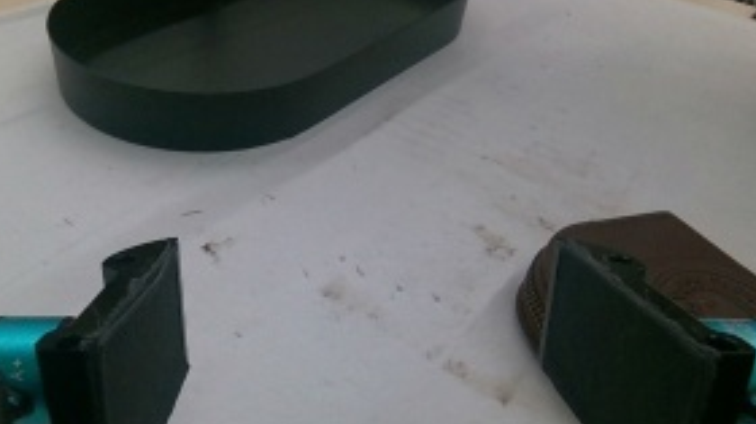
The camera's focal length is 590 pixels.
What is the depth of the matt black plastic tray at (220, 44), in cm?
33.9
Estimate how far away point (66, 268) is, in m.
0.214
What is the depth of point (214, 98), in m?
0.255
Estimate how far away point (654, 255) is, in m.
0.206
